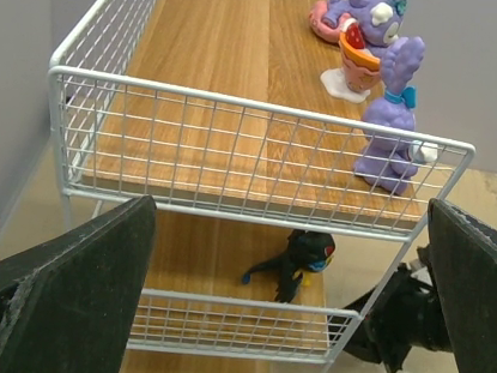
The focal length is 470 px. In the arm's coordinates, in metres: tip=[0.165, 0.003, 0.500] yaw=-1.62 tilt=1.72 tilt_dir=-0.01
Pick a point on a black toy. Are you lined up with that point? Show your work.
Black toy: at (309, 251)
Going straight down, the gripper lands at: (241, 330)
Offset right in the image ≈ 0.065 m
Offset up in the image ≈ 0.133 m
Image right, in the arm's axes = (cos(yaw), sin(yaw)) = (cos(-1.62), sin(-1.62)) = (-0.049, -0.999)
Image up, in the arm's axes = (-sin(yaw), cos(yaw)) = (0.999, -0.049)
Move = offset right × image right + offset up × image up = 0.065 × (-0.049, -0.999) + 0.133 × (0.999, -0.049) = (0.130, -0.071) m
Target = tip + move = (0.165, 0.003) + (0.130, -0.071) = (0.295, -0.068) m
Distance to move = √(0.130² + (-0.071)²) = 0.148 m
Lined up (within 0.02 m)? 0.148 ≥ 0.02, so no
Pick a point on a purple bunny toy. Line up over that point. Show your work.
Purple bunny toy: at (377, 17)
Going straight down, the gripper lands at: (241, 330)
Offset right in the image ≈ 0.055 m
Offset up in the image ≈ 0.183 m
Image right, in the arm's axes = (cos(yaw), sin(yaw)) = (cos(-1.62), sin(-1.62)) = (-0.049, -0.999)
Image up, in the arm's axes = (-sin(yaw), cos(yaw)) = (0.999, -0.049)
Move = offset right × image right + offset up × image up = 0.055 × (-0.049, -0.999) + 0.183 × (0.999, -0.049) = (0.180, -0.064) m
Target = tip + move = (0.165, 0.003) + (0.180, -0.064) = (0.345, -0.061) m
Distance to move = √(0.180² + (-0.064)²) = 0.191 m
Lined up already (within 0.02 m)? 0.191 ≥ 0.02, so no
